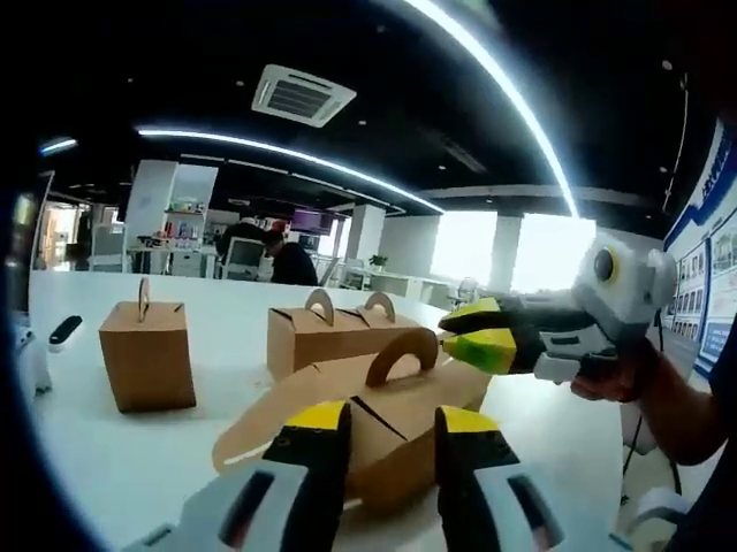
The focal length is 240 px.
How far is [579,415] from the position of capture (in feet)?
0.828

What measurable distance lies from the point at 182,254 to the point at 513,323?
10.342 ft

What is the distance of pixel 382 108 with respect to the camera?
210.1 cm

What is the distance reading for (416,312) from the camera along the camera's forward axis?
0.930 meters

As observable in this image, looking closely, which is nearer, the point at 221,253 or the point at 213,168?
the point at 221,253

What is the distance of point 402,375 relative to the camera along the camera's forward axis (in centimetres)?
17.2

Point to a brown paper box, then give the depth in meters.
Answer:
[386,454], 0.099 meters

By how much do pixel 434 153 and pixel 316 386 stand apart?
364.6 centimetres

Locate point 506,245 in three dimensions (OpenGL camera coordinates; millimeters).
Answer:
(2343, 993, -4283)

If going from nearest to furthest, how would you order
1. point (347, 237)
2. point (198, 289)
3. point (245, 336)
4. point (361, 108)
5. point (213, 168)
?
point (245, 336) < point (198, 289) < point (361, 108) < point (213, 168) < point (347, 237)

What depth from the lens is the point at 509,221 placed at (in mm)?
4218

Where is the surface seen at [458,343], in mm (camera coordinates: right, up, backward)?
(49, -31, -156)

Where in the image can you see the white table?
(138,460)

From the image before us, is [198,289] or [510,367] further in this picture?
[198,289]

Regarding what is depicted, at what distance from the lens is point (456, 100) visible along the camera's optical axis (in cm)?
176.3

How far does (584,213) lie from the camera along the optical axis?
120.97 inches

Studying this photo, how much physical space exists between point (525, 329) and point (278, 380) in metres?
0.270

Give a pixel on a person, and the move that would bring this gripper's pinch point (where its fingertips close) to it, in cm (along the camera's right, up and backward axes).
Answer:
[288,259], offset (-97.5, 42.0, -215.6)

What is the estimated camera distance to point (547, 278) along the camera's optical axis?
370.8 cm

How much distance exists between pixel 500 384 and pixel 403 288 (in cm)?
377.9
